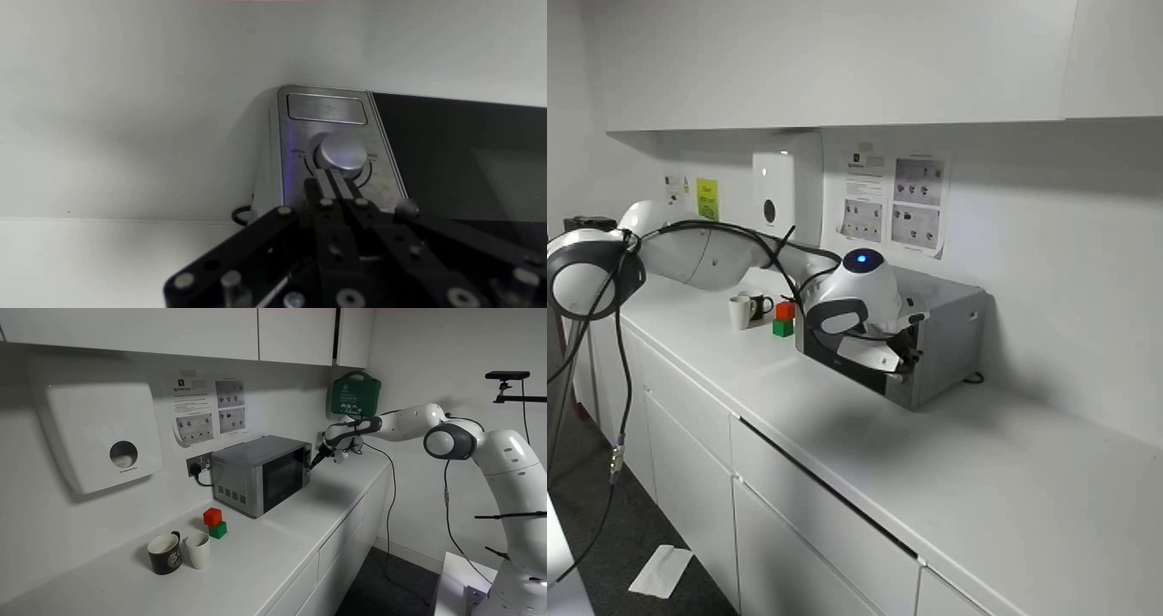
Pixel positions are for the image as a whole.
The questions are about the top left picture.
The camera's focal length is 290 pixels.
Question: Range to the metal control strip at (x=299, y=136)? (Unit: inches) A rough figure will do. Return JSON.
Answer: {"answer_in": 8}

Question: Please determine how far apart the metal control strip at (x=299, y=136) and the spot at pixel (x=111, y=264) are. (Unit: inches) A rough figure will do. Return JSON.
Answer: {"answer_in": 14}

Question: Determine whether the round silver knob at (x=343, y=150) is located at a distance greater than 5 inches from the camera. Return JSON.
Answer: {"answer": true}

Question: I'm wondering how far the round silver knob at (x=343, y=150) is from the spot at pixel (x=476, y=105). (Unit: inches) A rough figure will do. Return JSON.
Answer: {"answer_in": 6}

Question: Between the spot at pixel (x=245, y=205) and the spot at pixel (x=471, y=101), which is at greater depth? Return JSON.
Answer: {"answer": "spot at pixel (x=245, y=205)"}

